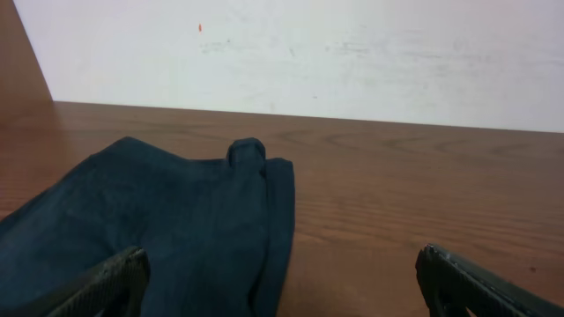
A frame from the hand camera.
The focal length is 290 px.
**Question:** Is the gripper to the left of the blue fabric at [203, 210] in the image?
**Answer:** No

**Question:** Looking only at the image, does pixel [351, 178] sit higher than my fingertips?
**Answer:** Yes.

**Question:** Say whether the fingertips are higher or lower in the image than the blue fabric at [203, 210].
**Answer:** The fingertips are lower in the image.

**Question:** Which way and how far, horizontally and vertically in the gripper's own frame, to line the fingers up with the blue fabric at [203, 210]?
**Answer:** It's 3.3 in left and 4.4 in down in the gripper's frame.

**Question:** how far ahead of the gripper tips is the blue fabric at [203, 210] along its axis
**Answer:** Something like 7.0 in.

